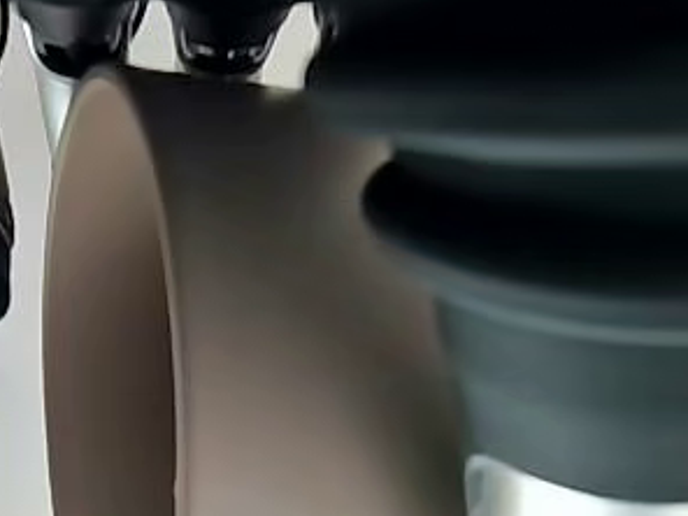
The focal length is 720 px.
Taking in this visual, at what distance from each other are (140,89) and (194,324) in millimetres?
33

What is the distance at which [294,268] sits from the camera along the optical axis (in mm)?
88

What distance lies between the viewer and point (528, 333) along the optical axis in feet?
0.210

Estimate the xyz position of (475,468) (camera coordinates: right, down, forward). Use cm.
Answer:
(1.4, 2.3, 8.0)

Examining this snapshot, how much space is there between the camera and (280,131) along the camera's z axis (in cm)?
9.6

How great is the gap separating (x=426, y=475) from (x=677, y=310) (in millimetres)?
43

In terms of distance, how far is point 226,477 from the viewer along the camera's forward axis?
79 mm

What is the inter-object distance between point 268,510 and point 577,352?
0.038 m

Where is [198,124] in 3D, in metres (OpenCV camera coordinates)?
(-0.018, -0.016, 0.093)

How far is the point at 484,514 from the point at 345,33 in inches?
2.04

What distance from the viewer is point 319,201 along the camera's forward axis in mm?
93

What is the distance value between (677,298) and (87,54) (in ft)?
0.351

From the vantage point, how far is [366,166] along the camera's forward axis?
9.8 cm

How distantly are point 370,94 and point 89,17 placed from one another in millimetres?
76

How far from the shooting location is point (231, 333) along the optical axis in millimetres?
82

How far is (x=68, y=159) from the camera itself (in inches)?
4.92

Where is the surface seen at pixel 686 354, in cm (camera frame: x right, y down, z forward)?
(2.6, 0.8, 6.3)

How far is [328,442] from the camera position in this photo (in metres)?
0.085
